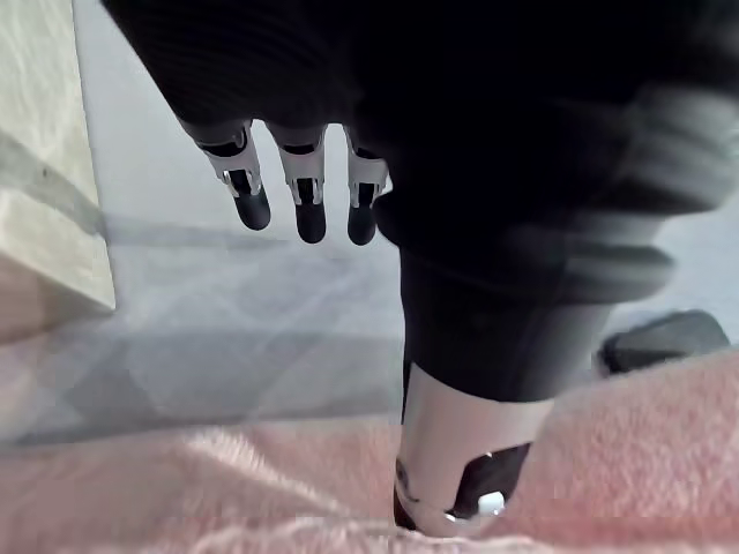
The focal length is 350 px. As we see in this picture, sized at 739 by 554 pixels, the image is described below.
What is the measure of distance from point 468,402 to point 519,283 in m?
0.026

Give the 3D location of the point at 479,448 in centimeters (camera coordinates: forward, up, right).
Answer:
(6.9, -3.3, 2.0)

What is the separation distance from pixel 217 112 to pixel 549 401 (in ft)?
0.303

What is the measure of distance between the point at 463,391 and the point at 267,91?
0.231 feet

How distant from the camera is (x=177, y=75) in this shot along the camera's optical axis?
0.228 ft

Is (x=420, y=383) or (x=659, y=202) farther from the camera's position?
(x=420, y=383)

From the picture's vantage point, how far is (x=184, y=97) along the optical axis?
2.96 inches

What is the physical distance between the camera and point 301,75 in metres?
0.064

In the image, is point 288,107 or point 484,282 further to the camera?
point 288,107

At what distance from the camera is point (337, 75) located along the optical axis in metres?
0.060

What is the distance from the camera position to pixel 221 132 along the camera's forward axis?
0.313 feet

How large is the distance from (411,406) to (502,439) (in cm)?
2.0

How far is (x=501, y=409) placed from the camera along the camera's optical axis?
0.063 m

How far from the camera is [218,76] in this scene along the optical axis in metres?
0.069

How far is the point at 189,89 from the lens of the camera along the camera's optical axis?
0.073 m

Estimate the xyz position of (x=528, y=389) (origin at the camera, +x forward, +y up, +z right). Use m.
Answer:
(0.061, -0.018, 0.026)

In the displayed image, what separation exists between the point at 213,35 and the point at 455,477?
9.7cm

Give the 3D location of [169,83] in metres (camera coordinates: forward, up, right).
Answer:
(0.072, 0.042, -0.043)

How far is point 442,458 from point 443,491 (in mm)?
11

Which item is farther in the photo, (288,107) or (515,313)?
(288,107)

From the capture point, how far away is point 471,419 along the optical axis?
0.216ft
